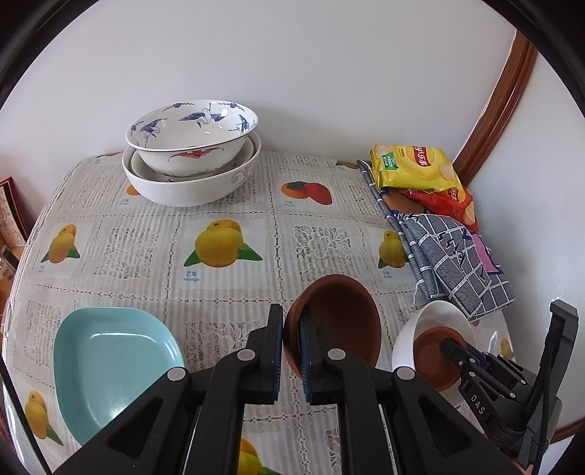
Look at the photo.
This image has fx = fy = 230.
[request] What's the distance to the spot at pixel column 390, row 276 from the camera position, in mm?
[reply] 289mm
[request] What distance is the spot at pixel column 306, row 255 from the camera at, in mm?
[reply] 277mm
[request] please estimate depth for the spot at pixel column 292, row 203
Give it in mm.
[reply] 325mm
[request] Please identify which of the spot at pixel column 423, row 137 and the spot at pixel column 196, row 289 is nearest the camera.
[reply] the spot at pixel column 196, row 289
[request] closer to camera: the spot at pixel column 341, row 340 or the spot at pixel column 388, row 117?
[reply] the spot at pixel column 341, row 340
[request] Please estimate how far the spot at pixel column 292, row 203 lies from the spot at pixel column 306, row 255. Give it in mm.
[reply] 92mm
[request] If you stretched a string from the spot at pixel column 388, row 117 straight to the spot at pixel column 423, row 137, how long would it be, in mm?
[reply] 128mm
